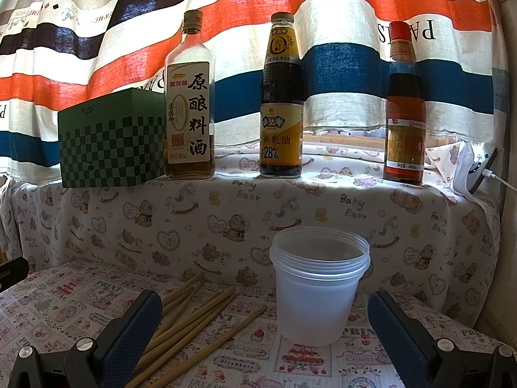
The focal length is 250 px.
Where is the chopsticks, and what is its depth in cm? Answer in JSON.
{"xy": [193, 331], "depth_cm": 24.1}
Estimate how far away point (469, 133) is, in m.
0.250
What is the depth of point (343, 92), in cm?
24.5
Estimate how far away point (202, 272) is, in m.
0.334
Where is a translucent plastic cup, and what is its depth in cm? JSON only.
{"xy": [318, 287], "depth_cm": 19.8}
